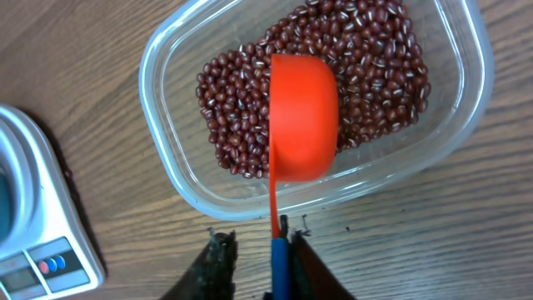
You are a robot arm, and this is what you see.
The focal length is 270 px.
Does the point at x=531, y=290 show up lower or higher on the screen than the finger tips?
lower
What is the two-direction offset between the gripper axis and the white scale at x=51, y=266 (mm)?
226 millimetres left, 159 millimetres down
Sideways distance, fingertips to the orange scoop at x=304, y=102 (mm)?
18 millimetres right
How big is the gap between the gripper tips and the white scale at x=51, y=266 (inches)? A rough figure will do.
12 inches
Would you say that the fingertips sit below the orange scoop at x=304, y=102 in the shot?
yes
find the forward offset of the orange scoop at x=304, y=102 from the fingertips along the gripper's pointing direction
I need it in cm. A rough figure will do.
5 centimetres
